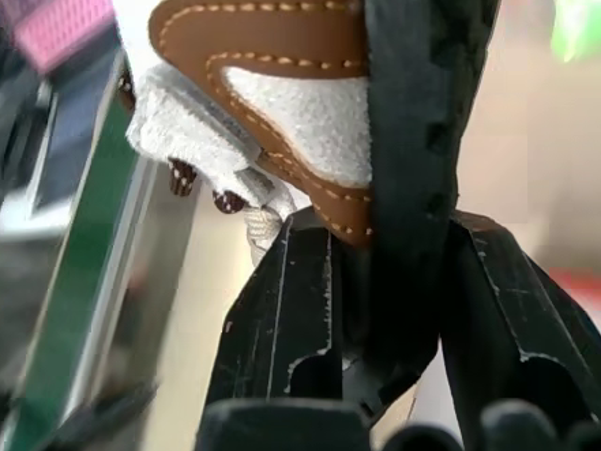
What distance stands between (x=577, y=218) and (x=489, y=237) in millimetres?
217

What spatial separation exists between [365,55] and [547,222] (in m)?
0.242

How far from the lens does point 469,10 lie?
0.205 feet

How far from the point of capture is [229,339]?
0.066 metres

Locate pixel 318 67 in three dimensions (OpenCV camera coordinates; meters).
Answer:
(0.002, -0.019, 0.063)

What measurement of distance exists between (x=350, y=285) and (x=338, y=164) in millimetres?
21

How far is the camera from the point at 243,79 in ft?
0.218

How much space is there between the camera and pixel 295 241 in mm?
78

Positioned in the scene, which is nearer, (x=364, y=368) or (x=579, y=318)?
(x=579, y=318)

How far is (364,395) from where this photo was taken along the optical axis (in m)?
0.090

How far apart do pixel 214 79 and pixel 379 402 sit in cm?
5.8

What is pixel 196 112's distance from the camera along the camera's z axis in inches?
3.20

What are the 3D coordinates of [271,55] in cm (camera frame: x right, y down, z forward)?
(-0.3, -2.0, 6.4)

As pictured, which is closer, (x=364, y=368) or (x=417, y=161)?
(x=417, y=161)

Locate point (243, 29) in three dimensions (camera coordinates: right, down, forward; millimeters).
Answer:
(-7, -23, 64)

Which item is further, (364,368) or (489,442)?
(364,368)

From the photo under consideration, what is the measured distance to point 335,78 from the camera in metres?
0.062

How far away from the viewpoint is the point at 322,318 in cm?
6.4

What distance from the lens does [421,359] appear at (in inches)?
3.37

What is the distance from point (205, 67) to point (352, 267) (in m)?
0.033

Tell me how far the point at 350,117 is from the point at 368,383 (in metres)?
0.048
